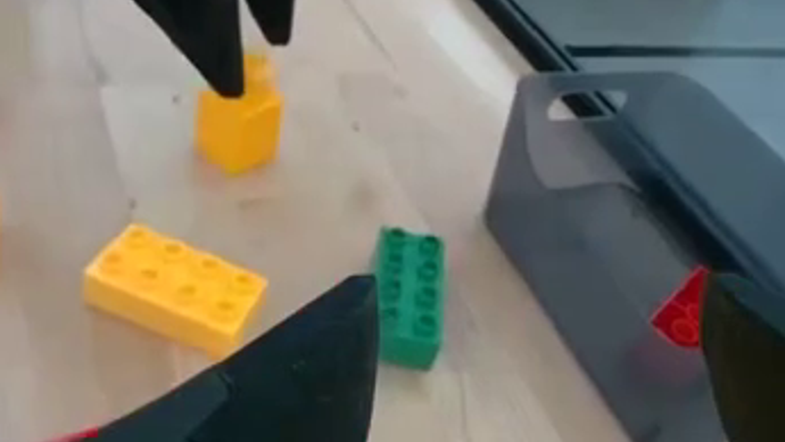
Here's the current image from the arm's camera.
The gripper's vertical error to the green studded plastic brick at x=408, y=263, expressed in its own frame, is 0.10 meters down.
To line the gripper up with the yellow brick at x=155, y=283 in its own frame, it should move 0.13 meters left and 0.08 meters down.
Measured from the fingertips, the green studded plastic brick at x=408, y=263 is 0.23 meters away.
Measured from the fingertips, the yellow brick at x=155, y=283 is 0.22 meters away.
